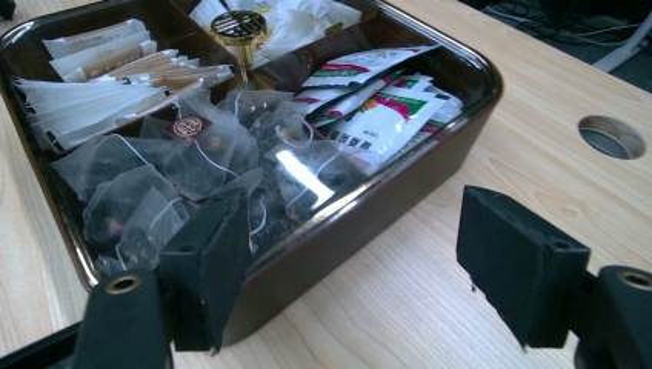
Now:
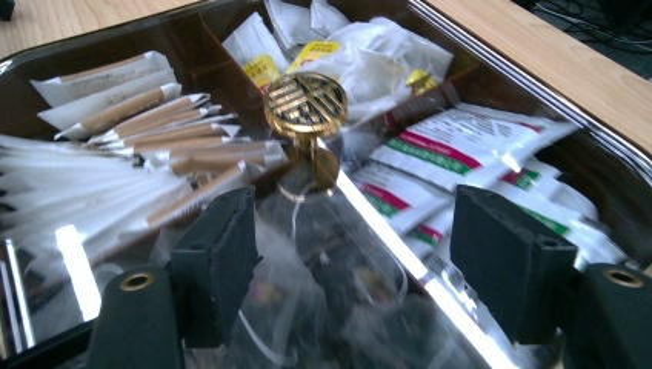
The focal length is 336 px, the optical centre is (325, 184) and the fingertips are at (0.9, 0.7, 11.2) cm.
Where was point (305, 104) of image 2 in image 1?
[238, 26]
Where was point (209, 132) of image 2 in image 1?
[178, 67]
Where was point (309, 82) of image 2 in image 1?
[241, 15]
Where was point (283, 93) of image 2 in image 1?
[223, 21]
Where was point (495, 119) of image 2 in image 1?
[390, 50]
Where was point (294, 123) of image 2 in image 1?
[230, 36]
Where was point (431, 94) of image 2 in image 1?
[342, 36]
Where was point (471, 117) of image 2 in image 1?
[374, 52]
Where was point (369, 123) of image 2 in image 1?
[295, 55]
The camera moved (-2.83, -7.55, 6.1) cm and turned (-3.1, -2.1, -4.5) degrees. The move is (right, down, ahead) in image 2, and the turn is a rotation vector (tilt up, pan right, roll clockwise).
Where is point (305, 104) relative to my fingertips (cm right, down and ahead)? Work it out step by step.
Match in image 1: (238, 26)
Lens distortion: small
Without the rotation = (238, 26) rotated by (3.1, 2.1, 4.5) degrees = (262, -1)
Parallax in y = -1 - 104 = -105 px
Pixels from centre = -1 - 184 = -185 px
Depth = (focal length * move down - pixels from centre * move ahead) / parallax = (336 * (-7.55) - (-185) * 6.1) / (-105) = (-2536.8 - (-1128.5)) / (-105) = -1408.3 / (-105) = 13.4 cm
Right of the camera = (x - centre x) * depth / focal length = (305 - 325) * 13.4 / 336 = -0.8 cm
Down from the camera = (y - centre y) * depth / focal length = (104 - 184) * 13.4 / 336 = -3.2 cm
Offset = (right, down, depth) - fingertips = (-0.8, -3.2, 13.4) - (0.9, 0.7, 11.2) = (-1.7, -3.9, 2.2) cm
Between the fingers? no
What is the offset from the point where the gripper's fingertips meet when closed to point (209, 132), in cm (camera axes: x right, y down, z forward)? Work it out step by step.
Match in image 1: (178, 67)
Lens distortion: small
Without the rotation = (178, 67) rotated by (3.1, 2.1, 4.5) degrees = (200, 37)
Parallax in y = 37 - 132 = -95 px
Pixels from centre = 37 - 184 = -147 px
Depth = (focal length * move down - pixels from centre * move ahead) / parallax = (336 * (-7.55) - (-147) * 6.1) / (-95) = (-2536.8 - (-896.7)) / (-95) = -1640.1 / (-95) = 17.3 cm
Right of the camera = (x - centre x) * depth / focal length = (209 - 325) * 17.3 / 336 = -6.0 cm
Down from the camera = (y - centre y) * depth / focal length = (132 - 184) * 17.3 / 336 = -2.7 cm
Offset = (right, down, depth) - fingertips = (-6.0, -2.7, 17.3) - (0.9, 0.7, 11.2) = (-6.9, -3.4, 6.1) cm
Between the fingers? no
